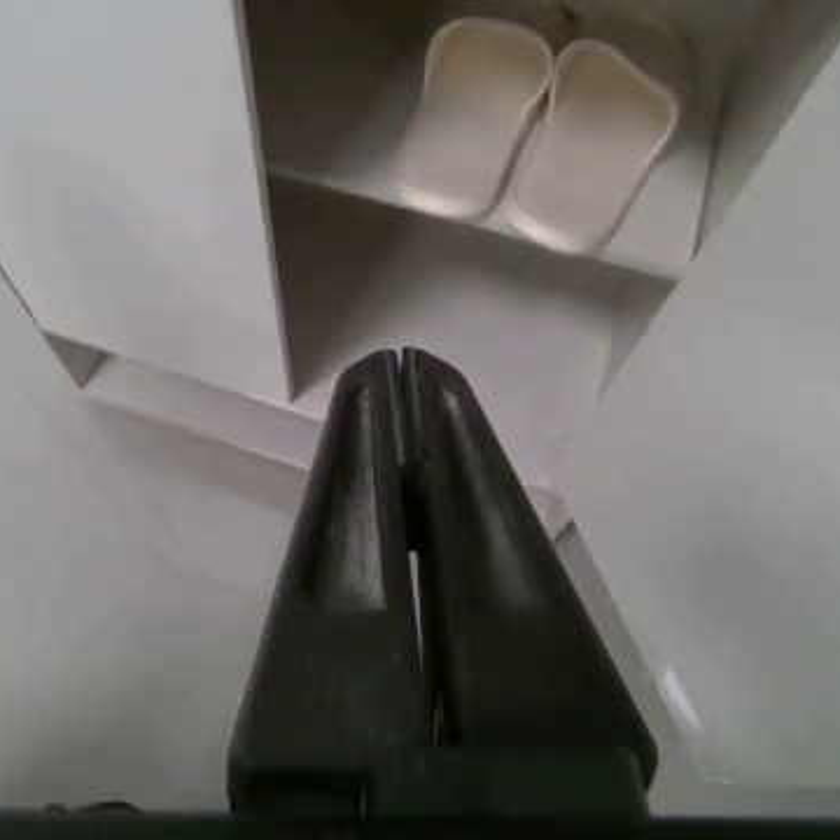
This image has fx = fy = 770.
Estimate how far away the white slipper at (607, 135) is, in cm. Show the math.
Real span ≈ 9.0 cm
Endpoints: (547, 113), (663, 156)
Apparent span = √((663 - 547)² + (156 - 113)²) = 124 px
Depth = focal length · real span / apparent span = 770 · 9.0 / 124 = 55.9 cm
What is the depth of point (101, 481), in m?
0.90
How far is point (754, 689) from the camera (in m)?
0.48
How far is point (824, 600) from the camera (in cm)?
39.5
